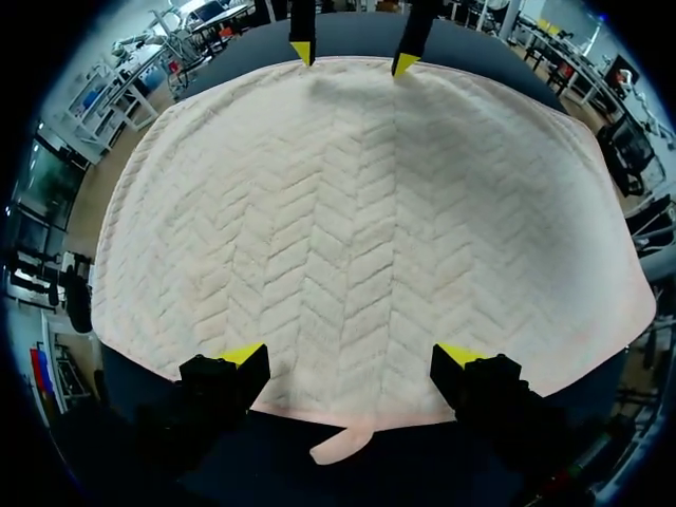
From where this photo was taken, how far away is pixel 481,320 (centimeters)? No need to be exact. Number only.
12

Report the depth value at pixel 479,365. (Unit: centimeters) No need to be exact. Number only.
7

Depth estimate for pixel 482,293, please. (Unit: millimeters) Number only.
123

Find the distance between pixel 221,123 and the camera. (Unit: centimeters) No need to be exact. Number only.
17

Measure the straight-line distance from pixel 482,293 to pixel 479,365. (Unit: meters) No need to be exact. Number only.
0.06

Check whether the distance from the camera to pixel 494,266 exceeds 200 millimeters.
Nope.

